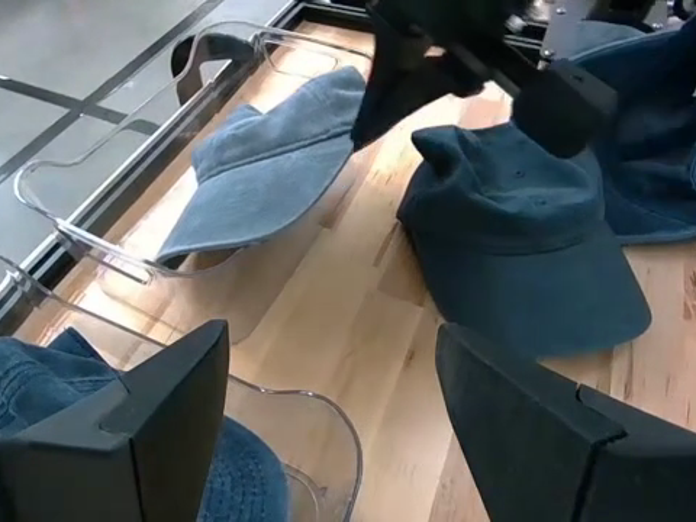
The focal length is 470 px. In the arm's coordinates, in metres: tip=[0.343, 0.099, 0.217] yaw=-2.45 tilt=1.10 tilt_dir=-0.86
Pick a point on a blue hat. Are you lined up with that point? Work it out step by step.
Blue hat: pixel (674, 150)
Going straight down, the gripper lands: below the image
Offset right in the image ~ 0.302 m
Offset up in the image ~ 0.278 m
Image right, in the arm's axes = (cos(yaw), sin(yaw)) = (cos(-2.45), sin(-2.45)) = (-0.770, -0.638)
Image up, in the arm's axes = (-sin(yaw), cos(yaw)) = (0.638, -0.770)
Move = offset right * image right + offset up * image up = 0.302 * (-0.770, -0.638) + 0.278 * (0.638, -0.770) = (-0.055, -0.407) m
Target = tip + move = (0.343, 0.099) + (-0.055, -0.407) = (0.288, -0.308) m
Length of the move = sqrt((-0.055)**2 + (-0.407)**2) = 0.411 m
Lined up (within 0.02 m)? 0.411 >= 0.02, so no
